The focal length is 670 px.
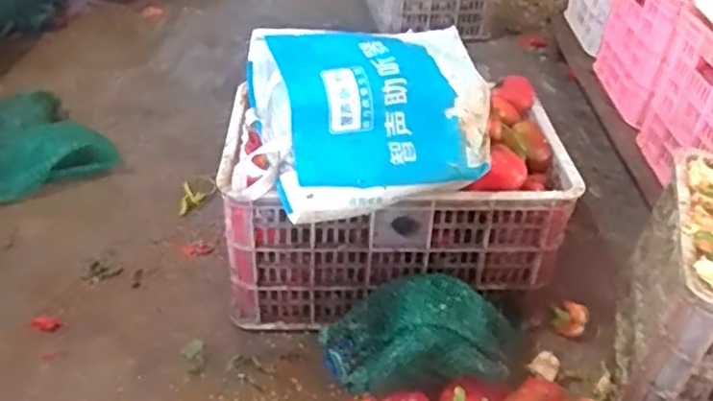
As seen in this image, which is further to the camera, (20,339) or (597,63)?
(597,63)

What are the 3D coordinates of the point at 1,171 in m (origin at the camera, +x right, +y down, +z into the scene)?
(-0.695, -0.057, 1.308)

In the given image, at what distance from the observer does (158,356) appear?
1.033 m

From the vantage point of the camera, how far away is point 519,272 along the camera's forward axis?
103.9 centimetres

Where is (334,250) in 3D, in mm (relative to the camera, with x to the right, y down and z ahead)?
(-32, 74, 975)

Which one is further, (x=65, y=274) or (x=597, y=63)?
(x=597, y=63)

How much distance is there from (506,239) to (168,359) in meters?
0.545

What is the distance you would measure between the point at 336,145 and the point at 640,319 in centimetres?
51.8

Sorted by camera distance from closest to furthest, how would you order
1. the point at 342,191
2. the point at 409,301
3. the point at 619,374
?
the point at 342,191 < the point at 409,301 < the point at 619,374

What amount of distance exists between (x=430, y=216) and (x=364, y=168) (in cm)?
13.0

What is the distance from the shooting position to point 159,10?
204.0 cm

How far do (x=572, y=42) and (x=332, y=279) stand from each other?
3.935ft

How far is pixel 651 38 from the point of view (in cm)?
134.2

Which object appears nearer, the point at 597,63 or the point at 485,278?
the point at 485,278

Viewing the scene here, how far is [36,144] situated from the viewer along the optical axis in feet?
4.387

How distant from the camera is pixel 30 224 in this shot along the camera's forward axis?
1278 mm

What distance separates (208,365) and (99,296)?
0.827 feet

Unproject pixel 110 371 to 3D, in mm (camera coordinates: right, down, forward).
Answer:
(-370, 257, 1002)

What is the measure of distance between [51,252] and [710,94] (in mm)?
1191

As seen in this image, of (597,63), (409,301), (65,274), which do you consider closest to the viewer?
(409,301)

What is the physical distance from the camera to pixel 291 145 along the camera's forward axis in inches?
34.62

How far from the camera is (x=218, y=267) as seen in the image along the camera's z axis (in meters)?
1.179

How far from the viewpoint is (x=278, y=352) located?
41.08 inches
